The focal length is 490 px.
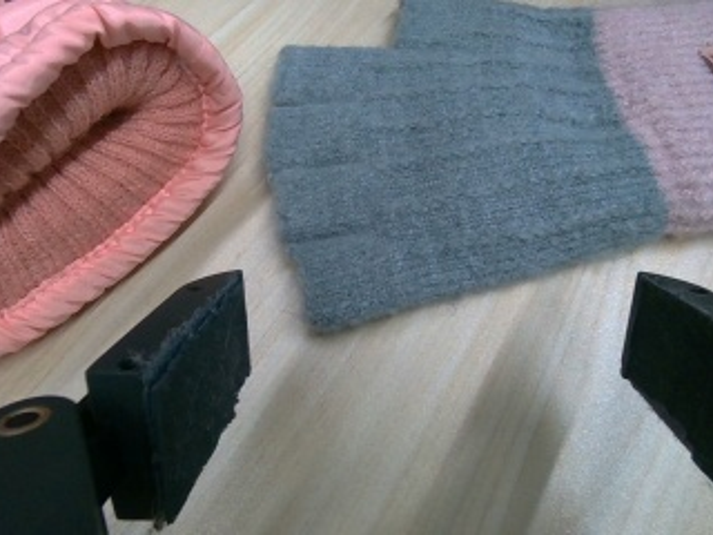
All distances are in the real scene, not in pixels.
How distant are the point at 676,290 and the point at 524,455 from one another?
0.175 feet

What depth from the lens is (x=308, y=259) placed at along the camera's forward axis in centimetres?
12.8

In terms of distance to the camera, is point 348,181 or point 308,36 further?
point 308,36

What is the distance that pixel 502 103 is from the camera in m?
0.144

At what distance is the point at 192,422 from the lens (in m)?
0.073

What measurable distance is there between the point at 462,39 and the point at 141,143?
10.3 centimetres

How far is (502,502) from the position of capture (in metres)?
0.106

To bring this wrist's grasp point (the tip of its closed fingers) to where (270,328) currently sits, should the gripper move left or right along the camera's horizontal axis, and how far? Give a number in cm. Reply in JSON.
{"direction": "left", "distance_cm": 4.0}

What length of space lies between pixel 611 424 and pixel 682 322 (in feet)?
0.157

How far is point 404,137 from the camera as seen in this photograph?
14.1 cm

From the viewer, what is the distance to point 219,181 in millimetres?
143

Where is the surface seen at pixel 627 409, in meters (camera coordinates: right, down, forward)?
(0.067, 0.035, 0.114)

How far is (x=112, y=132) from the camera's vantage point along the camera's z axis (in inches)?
4.50

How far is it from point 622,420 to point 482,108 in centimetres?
9.5

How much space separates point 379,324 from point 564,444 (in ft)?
0.174

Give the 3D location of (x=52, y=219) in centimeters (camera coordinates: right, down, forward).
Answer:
(-6.8, -1.1, 11.3)

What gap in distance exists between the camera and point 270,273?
131 mm

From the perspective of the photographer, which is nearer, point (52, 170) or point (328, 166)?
point (52, 170)

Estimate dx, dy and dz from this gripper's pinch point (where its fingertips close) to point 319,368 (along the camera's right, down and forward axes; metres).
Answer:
(-0.027, 0.017, 0.007)

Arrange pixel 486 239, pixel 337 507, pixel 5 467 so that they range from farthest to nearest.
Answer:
1. pixel 486 239
2. pixel 337 507
3. pixel 5 467

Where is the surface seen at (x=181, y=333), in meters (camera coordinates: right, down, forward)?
(-0.025, 0.009, 0.072)

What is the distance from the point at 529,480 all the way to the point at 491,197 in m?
0.073

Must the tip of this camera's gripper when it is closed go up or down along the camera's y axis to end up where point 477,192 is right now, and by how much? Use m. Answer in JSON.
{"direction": "up", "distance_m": 0.028}

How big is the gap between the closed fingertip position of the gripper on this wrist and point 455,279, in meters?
0.017

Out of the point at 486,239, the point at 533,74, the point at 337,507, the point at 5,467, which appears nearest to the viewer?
the point at 5,467

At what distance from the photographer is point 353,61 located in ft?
0.509
